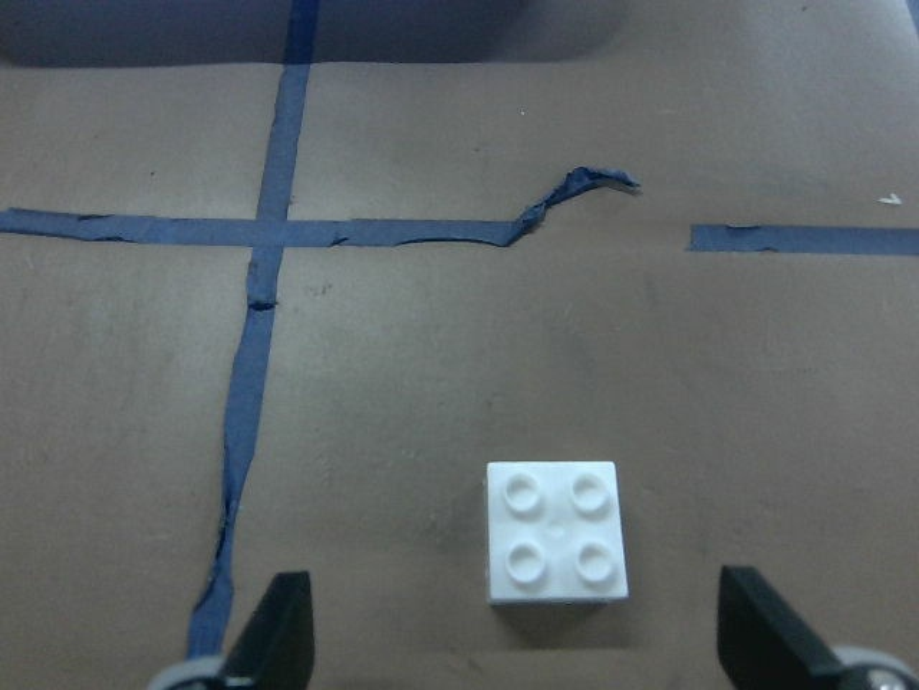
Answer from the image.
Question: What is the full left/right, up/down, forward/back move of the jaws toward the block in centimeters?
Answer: Right by 1 cm / up by 1 cm / back by 0 cm.

